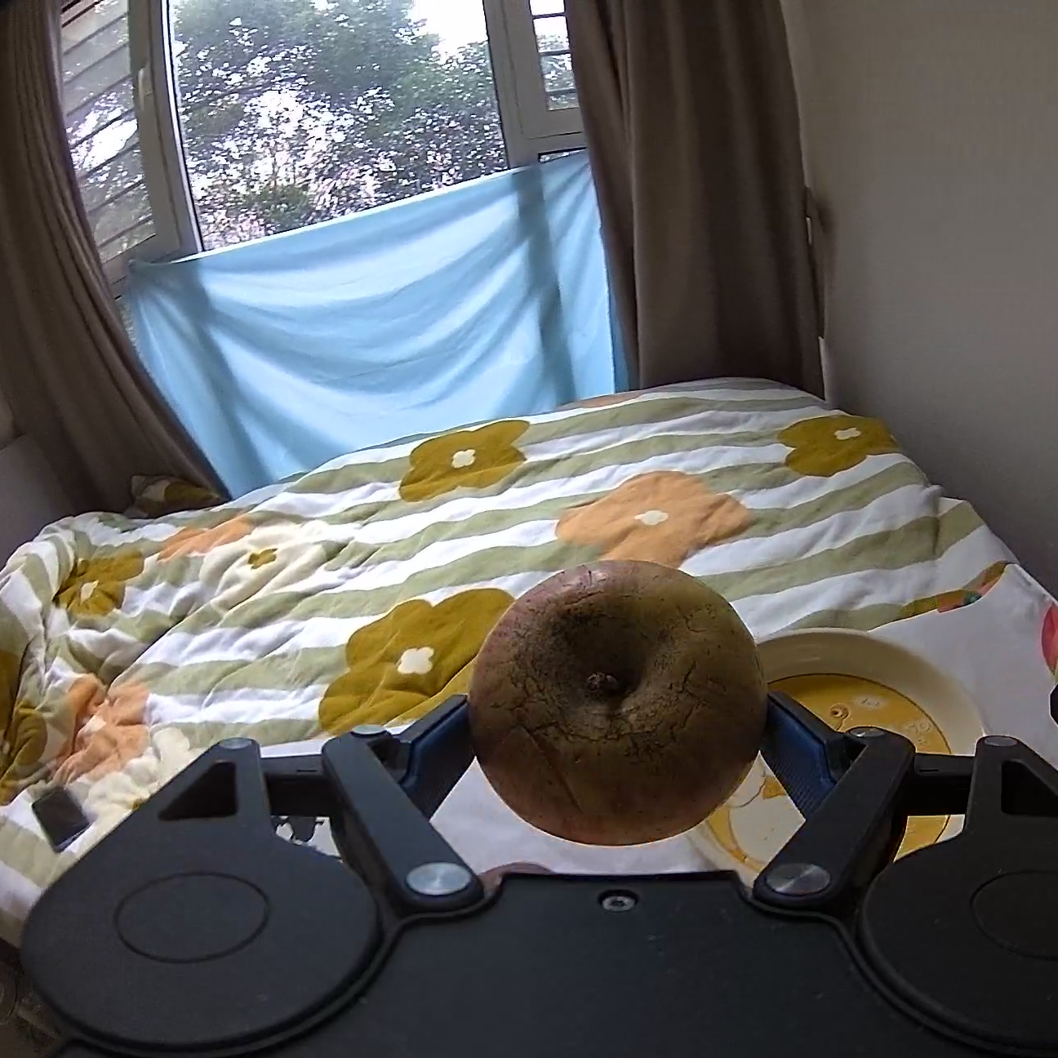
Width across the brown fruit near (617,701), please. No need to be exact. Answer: Approx. 6 centimeters.
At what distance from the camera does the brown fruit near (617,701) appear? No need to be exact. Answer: Approx. 12 centimeters.
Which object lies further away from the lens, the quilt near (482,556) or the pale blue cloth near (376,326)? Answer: The pale blue cloth.
